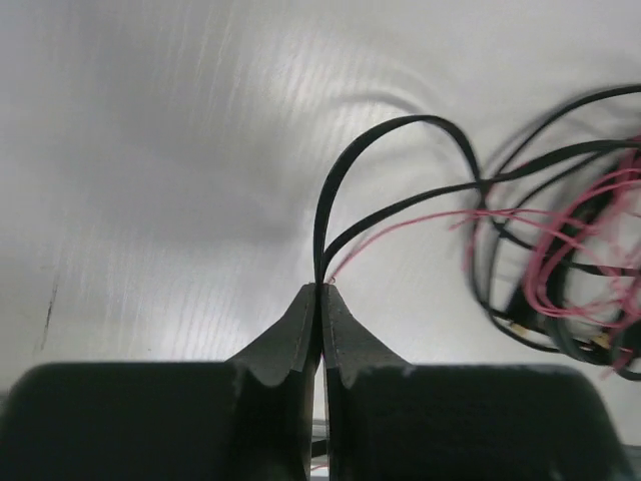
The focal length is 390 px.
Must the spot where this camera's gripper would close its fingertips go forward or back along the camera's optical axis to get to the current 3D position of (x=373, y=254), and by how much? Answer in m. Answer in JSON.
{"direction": "forward", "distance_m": 0.032}

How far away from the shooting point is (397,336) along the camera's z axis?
209 mm

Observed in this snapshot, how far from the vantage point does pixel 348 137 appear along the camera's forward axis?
15.3 centimetres

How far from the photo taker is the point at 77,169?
14.1 centimetres

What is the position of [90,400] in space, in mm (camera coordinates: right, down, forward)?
(-18, 12, 32)

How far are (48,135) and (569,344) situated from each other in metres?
0.27

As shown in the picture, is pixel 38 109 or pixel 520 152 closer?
pixel 38 109

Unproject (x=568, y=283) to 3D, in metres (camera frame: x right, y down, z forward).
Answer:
(0.140, 0.016, 0.209)

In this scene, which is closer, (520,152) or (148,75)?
(148,75)

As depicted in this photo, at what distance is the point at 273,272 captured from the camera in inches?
6.94

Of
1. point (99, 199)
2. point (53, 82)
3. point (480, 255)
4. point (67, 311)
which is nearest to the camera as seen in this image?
point (53, 82)

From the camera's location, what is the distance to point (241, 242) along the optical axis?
0.546 feet

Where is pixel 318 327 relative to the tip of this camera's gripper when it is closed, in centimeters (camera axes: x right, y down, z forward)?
(0.4, 0.2, -4.6)

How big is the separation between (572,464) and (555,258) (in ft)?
0.65

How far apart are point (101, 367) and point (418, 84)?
0.15 metres

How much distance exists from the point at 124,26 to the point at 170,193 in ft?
0.19

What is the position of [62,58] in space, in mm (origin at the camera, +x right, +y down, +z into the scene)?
(-78, -62, 124)

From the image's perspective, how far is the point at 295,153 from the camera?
0.499ft

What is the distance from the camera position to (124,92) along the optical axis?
0.431 ft

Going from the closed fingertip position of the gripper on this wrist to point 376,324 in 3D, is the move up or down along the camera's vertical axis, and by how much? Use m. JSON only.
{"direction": "down", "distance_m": 0.019}

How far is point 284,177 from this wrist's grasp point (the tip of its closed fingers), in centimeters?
4.9

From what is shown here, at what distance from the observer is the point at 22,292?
160 mm

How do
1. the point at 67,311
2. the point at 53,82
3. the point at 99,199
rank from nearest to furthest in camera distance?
the point at 53,82
the point at 99,199
the point at 67,311

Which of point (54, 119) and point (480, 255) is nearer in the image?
point (54, 119)

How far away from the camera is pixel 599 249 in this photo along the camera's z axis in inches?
8.08

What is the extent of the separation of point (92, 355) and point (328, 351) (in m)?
0.14
